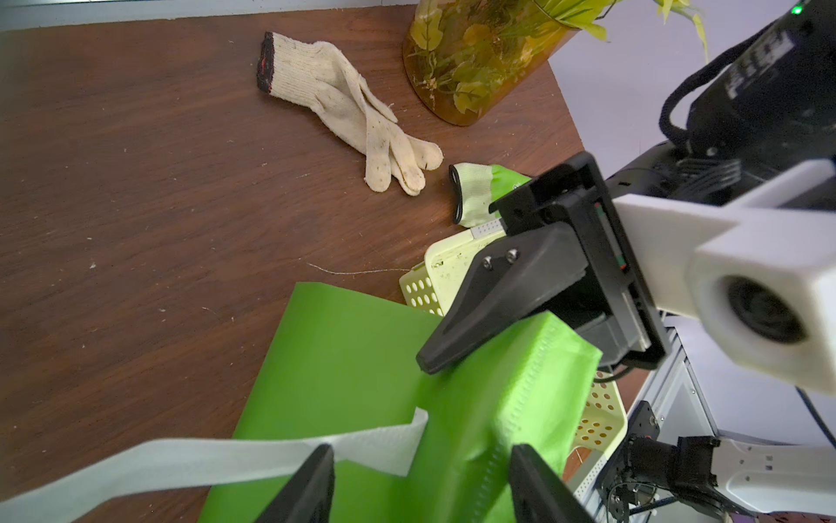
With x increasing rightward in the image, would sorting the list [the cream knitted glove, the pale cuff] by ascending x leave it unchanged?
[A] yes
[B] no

A

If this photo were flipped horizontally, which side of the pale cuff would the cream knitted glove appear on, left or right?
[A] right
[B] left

A

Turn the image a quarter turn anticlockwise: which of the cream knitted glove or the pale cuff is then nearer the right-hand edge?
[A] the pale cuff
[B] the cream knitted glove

A

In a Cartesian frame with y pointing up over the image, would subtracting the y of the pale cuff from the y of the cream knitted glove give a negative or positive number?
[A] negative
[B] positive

B

